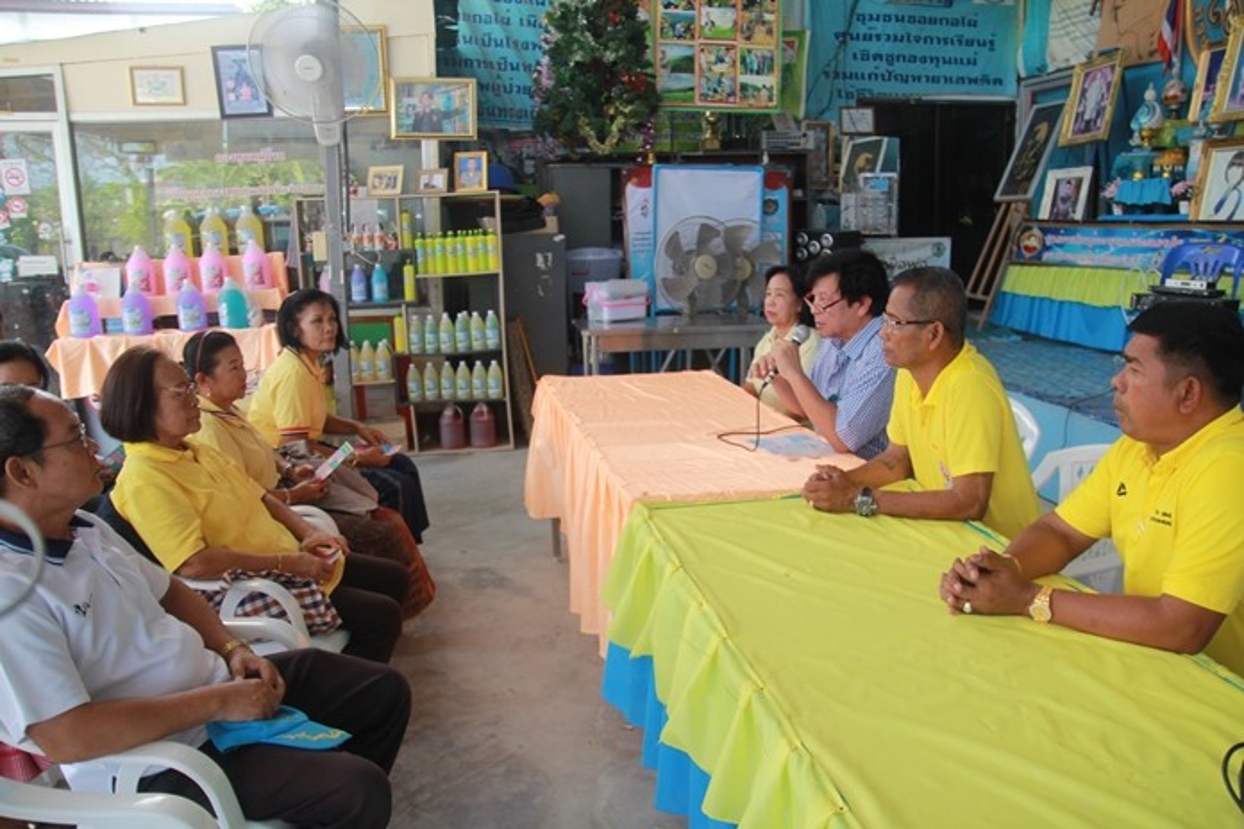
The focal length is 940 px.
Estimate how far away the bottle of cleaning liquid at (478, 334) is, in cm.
547.7
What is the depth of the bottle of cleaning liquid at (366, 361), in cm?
538.3
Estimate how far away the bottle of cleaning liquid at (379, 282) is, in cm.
543.4
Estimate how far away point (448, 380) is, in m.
5.48
